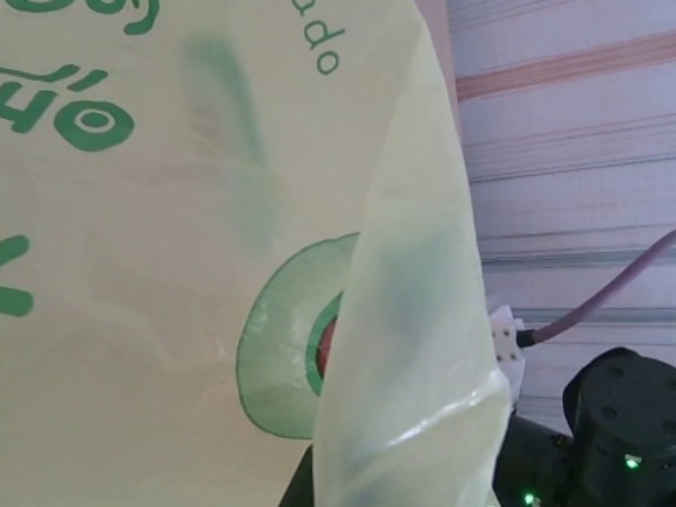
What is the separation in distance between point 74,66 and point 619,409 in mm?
290

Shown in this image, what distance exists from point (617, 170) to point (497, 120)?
0.501 ft

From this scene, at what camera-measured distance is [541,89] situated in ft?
2.49

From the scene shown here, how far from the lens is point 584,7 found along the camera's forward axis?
2.352ft

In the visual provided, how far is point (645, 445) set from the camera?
304 millimetres

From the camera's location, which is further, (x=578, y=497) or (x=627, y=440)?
(x=578, y=497)

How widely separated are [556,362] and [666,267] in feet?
0.58

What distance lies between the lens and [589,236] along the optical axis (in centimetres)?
76.0

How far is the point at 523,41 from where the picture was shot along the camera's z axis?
759 millimetres

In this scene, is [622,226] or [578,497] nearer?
[578,497]

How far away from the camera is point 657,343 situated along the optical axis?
2.443 feet

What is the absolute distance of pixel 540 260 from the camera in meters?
0.80

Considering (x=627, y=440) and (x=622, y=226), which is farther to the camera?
(x=622, y=226)

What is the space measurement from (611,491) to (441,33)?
0.55 meters

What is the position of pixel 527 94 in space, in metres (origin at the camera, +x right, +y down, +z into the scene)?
(0.226, -0.190, 0.768)

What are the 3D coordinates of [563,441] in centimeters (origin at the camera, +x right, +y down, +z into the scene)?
(13.1, 10.9, 37.3)

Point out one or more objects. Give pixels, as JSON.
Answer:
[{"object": "bag", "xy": [58, 270]}]

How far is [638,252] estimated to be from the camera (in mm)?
735
